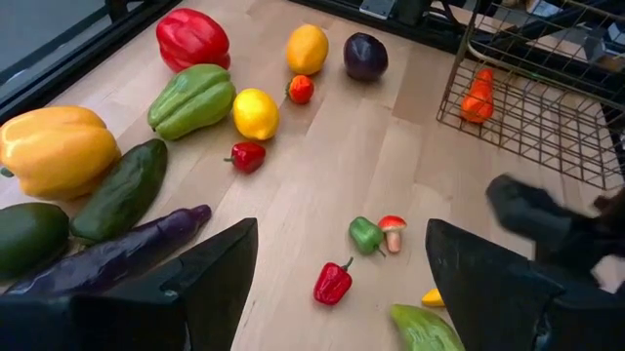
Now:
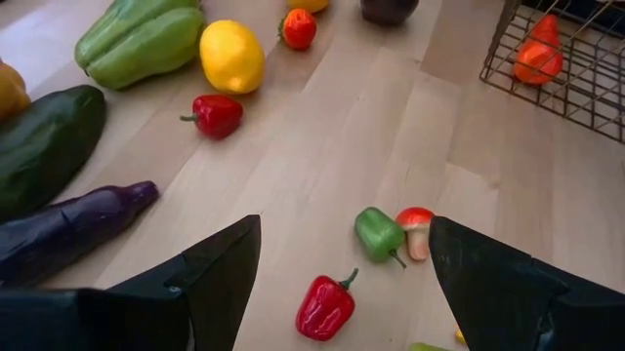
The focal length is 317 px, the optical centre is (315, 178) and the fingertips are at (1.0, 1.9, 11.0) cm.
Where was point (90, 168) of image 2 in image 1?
[161, 196]
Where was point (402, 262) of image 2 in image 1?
[383, 253]
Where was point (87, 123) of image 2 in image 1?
[159, 165]
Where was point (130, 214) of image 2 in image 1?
[195, 227]
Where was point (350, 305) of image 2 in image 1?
[348, 281]
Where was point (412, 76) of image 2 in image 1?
[386, 119]
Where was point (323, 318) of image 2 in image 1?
[331, 289]
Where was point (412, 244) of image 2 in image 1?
[389, 240]
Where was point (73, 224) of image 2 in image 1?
[165, 234]
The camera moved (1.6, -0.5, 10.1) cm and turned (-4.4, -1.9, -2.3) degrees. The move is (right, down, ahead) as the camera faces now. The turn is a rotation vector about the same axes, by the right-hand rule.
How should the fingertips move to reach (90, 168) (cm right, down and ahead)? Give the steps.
Same point in image 1: (161, 196)
Lens distortion: small
Without the rotation = (161, 196) rotated by (4.4, 1.9, 2.3) degrees = (174, 166)
Parallax in x = 174 - 90 = 84 px
Pixels from centre = 174 - 315 = -141 px
Depth = (focal length · move right - pixels from centre · move ahead) / parallax = (317 · 1.6 - (-141) · 10.1) / 84 = (507.2 - (-1424.1)) / 84 = 1931.3 / 84 = 23.0 cm
Right of the camera ≈ -16.5 cm
Down from the camera ≈ -0.8 cm
Offset = (right, down, depth) - fingertips = (-16.5, -0.8, 23.0) - (1.0, 1.9, 11.0) = (-17.5, -2.7, 12.0) cm
Would the fingertips close on that exact spot? no
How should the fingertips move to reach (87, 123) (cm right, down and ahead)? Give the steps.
Same point in image 1: (159, 165)
Lens distortion: small
Without the rotation = (159, 165) rotated by (4.4, 1.9, 2.3) degrees = (172, 135)
Parallax in x = 172 - 87 = 85 px
Pixels from centre = 172 - 315 = -143 px
Depth = (focal length · move right - pixels from centre · move ahead) / parallax = (317 · 1.6 - (-143) · 10.1) / 85 = (507.2 - (-1444.3)) / 85 = 1951.5 / 85 = 23.0 cm
Right of the camera ≈ -16.8 cm
Down from the camera ≈ -4.1 cm
Offset = (right, down, depth) - fingertips = (-16.8, -4.1, 23.0) - (1.0, 1.9, 11.0) = (-17.8, -6.0, 12.0) cm
Would the fingertips close on that exact spot? no
